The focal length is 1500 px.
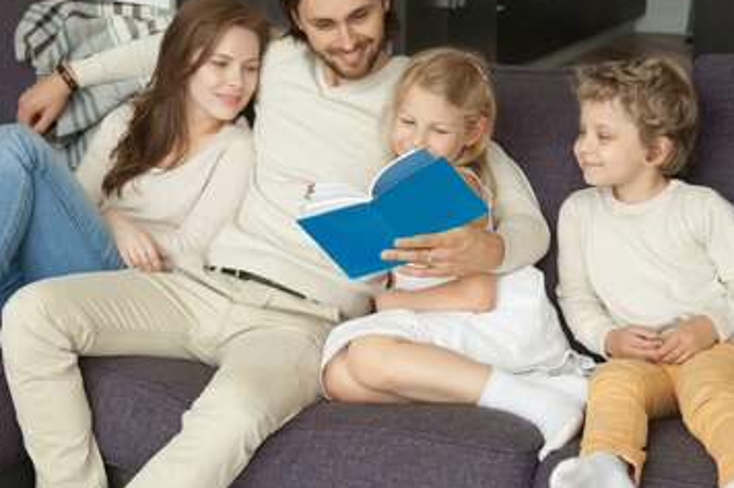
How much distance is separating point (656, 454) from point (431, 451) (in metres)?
0.31

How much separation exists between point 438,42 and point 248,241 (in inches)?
143

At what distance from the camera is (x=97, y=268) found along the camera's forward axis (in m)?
2.59

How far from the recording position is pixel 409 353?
2.22 m

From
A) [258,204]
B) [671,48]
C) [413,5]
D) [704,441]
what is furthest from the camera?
[671,48]

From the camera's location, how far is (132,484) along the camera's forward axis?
2150 millimetres

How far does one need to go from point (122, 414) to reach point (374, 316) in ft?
1.37

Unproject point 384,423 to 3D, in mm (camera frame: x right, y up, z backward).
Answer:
(25, -256, -2145)

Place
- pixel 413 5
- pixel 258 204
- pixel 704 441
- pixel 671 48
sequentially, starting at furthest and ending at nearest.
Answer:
pixel 671 48 → pixel 413 5 → pixel 258 204 → pixel 704 441

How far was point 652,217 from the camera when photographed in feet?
7.77

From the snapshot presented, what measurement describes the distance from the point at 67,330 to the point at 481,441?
67 cm

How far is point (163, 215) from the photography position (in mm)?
2668

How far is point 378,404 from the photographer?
7.38 ft

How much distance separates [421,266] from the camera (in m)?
2.26

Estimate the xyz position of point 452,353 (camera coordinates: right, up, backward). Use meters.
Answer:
(0.13, -0.16, -2.26)

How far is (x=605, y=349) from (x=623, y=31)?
21.1ft

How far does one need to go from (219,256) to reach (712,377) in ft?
2.77

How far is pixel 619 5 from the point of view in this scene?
8282 millimetres

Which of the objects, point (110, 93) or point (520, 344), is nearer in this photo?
point (520, 344)

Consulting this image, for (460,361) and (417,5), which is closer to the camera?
(460,361)

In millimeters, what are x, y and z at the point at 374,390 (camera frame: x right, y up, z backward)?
(11, -219, -2246)

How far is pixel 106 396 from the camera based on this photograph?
232cm

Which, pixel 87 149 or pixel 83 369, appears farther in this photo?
pixel 87 149
